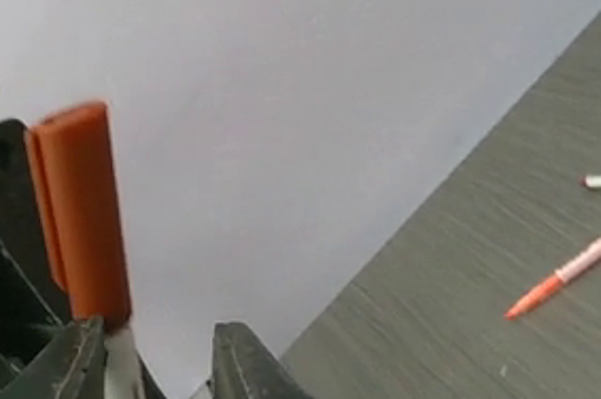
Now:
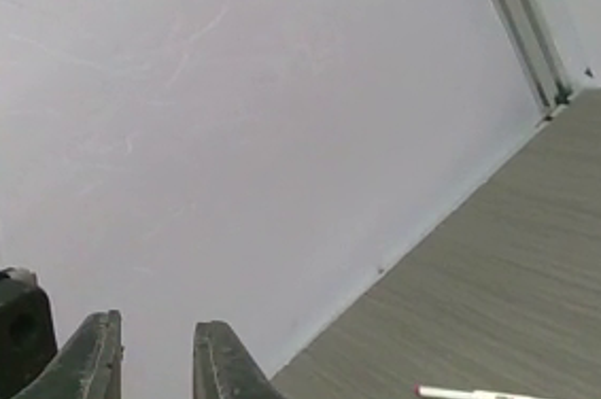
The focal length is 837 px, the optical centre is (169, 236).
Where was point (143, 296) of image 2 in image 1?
[279, 128]
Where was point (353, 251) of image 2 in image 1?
[526, 44]
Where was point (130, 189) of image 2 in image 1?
[244, 14]
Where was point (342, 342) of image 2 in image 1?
[504, 144]
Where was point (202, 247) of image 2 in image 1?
[338, 65]
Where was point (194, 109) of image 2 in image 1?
out of view
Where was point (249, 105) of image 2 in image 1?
out of view
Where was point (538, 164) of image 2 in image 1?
out of view
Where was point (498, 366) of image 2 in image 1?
out of view
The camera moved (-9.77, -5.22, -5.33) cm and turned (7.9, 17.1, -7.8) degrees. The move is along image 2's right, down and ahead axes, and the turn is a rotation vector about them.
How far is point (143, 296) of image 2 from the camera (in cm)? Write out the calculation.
In image 1: (279, 128)
Lens distortion: small
Corrected for the turn = (279, 128) rotated by (-7.9, -17.1, 7.8) degrees = (34, 243)
Disparity in x = 34 - 143 = -109 px
Pixels from centre = 34 - 169 = -135 px
Depth = (focal length * move right - pixels from centre * move ahead) / disparity = (837 * (-9.77) - (-135) * (-5.33)) / (-109) = (-8177.49 - 719.55) / (-109) = -8897.04 / (-109) = 81.6 cm
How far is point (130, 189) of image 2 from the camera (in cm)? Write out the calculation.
In image 1: (244, 14)
Lens distortion: small
Corrected for the turn = (244, 14) rotated by (-7.9, -17.1, 7.8) degrees = (15, 127)
Disparity in x = 15 - 130 = -115 px
Pixels from centre = 15 - 169 = -154 px
Depth = (focal length * move right - pixels from centre * move ahead) / disparity = (837 * (-9.77) - (-154) * (-5.33)) / (-115) = (-8177.49 - 820.82) / (-115) = -8998.31 / (-115) = 78.2 cm
